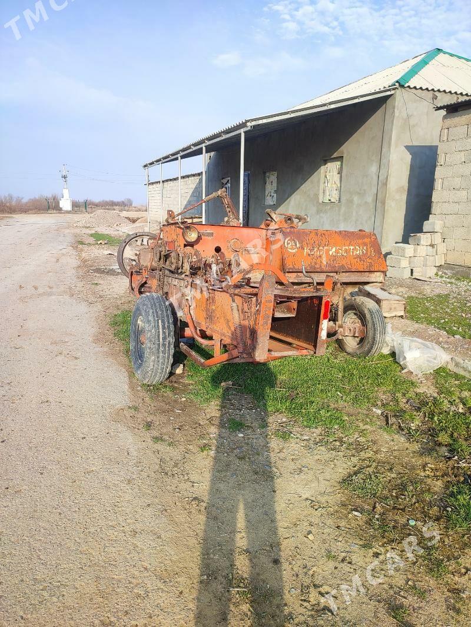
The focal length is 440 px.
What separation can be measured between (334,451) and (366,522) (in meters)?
0.81

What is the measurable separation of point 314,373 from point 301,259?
128cm

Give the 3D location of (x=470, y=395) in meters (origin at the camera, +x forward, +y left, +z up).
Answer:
(4.43, -2.35, -0.82)

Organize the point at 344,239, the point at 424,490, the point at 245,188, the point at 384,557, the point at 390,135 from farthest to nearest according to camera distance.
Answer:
the point at 245,188, the point at 390,135, the point at 344,239, the point at 424,490, the point at 384,557

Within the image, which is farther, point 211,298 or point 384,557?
point 211,298

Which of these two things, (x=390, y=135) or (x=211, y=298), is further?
(x=390, y=135)

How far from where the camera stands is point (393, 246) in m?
9.64

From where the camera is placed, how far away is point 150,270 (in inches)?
231

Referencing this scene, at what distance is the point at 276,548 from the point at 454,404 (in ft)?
8.68

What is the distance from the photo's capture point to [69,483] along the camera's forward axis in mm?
2979

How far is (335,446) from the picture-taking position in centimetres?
354

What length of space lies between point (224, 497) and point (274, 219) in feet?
11.3

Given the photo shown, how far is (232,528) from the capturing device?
2.61 metres

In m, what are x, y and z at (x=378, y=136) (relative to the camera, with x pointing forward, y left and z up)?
(10.97, -3.55, 4.40)

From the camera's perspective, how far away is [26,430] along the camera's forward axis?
143 inches

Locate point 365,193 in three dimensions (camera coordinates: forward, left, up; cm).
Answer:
(1145, -338, 312)

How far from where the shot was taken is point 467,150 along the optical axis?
9188 mm

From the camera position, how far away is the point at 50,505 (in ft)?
9.02

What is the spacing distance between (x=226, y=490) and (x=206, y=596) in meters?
0.83

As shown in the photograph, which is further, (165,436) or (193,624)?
(165,436)

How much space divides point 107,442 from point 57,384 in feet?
4.49

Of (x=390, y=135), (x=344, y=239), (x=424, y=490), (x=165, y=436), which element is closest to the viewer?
(x=424, y=490)

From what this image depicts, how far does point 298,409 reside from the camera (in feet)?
13.4
